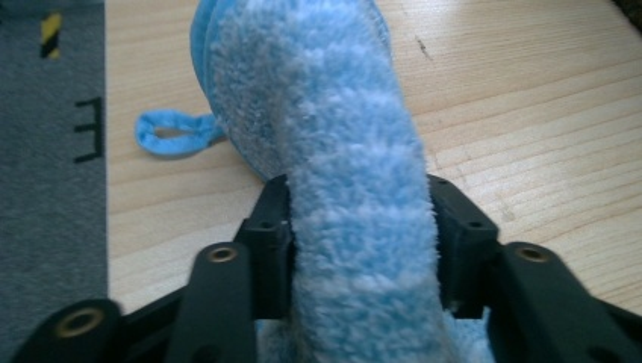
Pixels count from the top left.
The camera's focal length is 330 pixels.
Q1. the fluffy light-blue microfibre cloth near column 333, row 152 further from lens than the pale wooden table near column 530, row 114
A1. No

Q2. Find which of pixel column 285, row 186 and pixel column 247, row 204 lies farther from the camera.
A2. Pixel column 247, row 204

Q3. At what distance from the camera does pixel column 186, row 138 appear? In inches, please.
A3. Approx. 6.0 inches

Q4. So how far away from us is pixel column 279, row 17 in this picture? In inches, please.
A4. Approx. 3.0 inches

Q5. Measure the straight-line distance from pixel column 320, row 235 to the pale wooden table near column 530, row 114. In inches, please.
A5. Approx. 6.0 inches

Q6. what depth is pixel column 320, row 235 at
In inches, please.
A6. Approx. 2.7 inches

